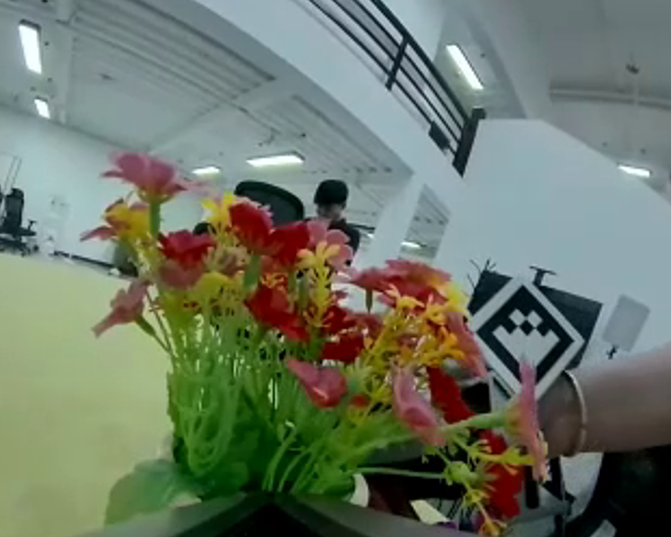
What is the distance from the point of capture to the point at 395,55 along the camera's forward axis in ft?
10.45

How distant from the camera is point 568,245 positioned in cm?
316.3

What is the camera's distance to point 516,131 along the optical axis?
392.4 centimetres

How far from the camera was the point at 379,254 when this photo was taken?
3.51m

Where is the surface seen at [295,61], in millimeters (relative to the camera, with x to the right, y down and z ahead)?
(-238, -1525, 2275)

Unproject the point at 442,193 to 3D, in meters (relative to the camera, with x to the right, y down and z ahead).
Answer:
(1.263, -0.891, 3.927)

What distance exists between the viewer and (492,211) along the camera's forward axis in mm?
3780

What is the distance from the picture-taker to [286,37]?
2175 millimetres

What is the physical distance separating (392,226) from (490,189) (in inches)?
54.56

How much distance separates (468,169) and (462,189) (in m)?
0.29

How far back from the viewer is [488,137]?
4118 millimetres

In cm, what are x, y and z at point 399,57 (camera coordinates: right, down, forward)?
(70.2, -215.8, 321.8)

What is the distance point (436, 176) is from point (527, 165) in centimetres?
111.5

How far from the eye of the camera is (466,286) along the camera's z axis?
364.0 cm

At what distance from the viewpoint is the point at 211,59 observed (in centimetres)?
274.8

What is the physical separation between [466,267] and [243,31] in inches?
122.39
